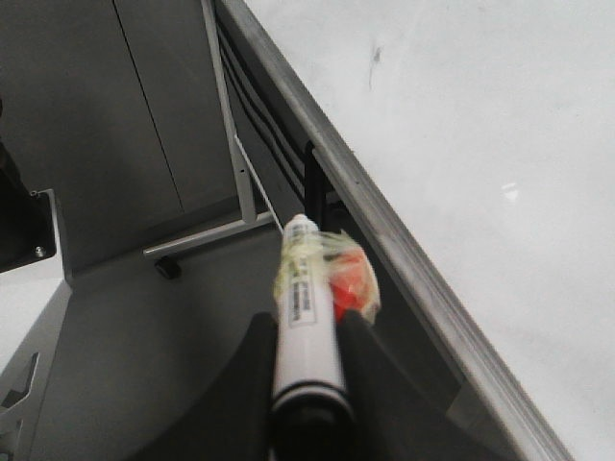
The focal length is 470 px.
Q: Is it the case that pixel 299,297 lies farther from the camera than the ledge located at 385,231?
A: nope
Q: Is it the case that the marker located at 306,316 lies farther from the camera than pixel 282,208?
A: nope
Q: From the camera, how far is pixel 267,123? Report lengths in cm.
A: 65.6 cm
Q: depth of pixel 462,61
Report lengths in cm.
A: 27.9 cm
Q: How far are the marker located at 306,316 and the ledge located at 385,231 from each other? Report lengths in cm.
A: 19.2 cm
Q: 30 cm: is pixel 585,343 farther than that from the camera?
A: nope
